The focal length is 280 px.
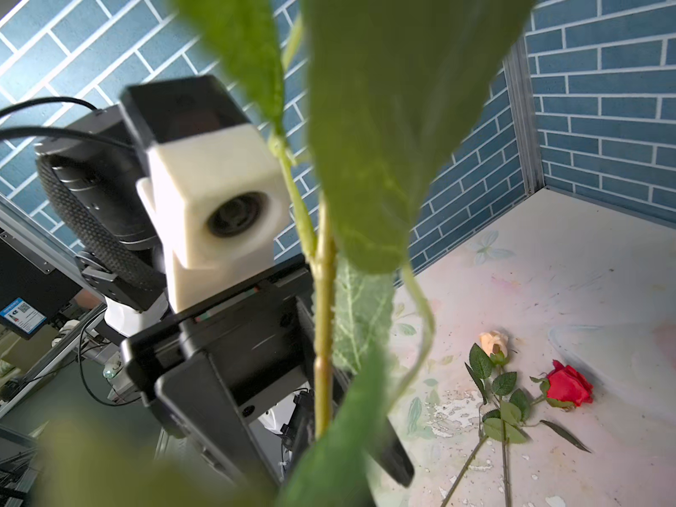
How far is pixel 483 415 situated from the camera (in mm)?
492

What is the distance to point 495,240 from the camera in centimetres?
74.6

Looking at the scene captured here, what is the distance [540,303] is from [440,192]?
335mm

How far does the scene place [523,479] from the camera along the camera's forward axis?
0.41 m

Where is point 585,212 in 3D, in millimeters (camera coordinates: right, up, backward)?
(552, 85, -680)

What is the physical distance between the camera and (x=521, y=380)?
1.649 feet

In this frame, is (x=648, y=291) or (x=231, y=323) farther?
(x=648, y=291)

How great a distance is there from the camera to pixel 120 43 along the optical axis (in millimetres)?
471

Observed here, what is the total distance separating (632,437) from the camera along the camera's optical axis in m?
0.39

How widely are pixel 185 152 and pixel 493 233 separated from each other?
82.2 cm

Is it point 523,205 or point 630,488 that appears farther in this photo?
point 523,205

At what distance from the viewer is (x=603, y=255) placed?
0.59 m

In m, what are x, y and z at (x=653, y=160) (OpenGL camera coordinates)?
(0.570, 0.158, -0.561)

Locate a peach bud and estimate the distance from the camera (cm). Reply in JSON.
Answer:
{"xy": [495, 342], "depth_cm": 52.7}

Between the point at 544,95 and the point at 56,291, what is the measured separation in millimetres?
1209

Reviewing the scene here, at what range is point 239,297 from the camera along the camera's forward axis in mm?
122

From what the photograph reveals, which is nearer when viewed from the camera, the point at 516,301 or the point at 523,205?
the point at 516,301

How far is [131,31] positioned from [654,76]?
846mm
